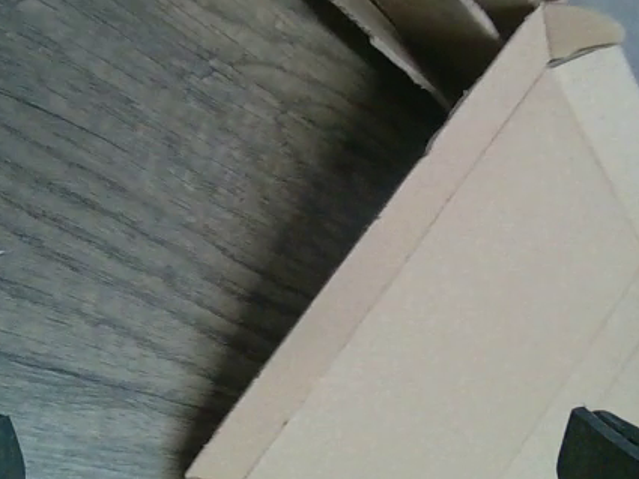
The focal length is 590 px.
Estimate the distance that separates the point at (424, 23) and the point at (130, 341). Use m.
Looks like 0.154 meters.
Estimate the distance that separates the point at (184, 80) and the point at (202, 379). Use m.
Looks like 0.097 meters.
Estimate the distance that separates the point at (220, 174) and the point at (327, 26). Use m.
Looks like 0.085 meters.
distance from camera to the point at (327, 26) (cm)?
About 23.9 centimeters from the camera.
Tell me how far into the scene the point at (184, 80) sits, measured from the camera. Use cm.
Depth: 18.8 centimeters.
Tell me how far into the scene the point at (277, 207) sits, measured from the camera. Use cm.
21.6 centimeters from the camera.
